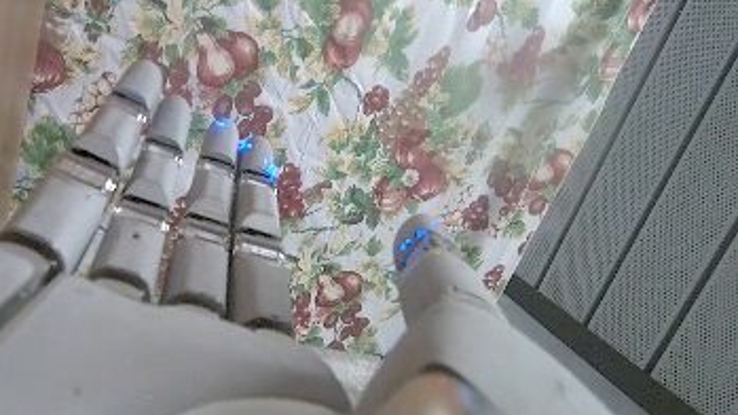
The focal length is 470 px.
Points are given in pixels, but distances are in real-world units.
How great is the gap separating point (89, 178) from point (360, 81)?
0.623 m

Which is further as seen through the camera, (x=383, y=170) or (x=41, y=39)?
(x=383, y=170)

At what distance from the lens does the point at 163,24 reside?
0.558 metres

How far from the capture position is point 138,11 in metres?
0.540

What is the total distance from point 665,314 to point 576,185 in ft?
1.409

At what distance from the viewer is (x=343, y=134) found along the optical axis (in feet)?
2.373

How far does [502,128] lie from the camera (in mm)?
833

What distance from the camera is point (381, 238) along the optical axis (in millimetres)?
828

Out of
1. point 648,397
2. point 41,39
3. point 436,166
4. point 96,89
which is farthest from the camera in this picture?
point 648,397

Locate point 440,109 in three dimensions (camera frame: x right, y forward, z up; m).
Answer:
(0.102, 0.772, 0.142)

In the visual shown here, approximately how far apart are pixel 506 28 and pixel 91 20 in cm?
58.6

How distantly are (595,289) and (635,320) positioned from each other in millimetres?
130

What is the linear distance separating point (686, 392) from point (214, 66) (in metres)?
1.343

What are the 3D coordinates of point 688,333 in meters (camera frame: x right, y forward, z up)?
(0.753, 1.384, -0.282)

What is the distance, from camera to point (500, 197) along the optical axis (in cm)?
88.6

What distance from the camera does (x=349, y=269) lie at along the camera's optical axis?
0.830m

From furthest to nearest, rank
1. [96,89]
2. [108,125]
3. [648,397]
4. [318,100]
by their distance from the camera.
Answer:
[648,397]
[318,100]
[96,89]
[108,125]

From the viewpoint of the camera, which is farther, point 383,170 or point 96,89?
point 383,170

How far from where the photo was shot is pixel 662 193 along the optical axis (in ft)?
4.888

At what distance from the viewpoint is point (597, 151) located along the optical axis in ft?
5.442

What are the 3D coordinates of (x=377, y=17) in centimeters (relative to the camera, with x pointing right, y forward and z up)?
(0.6, 67.3, 24.5)

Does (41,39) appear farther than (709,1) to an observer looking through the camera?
No
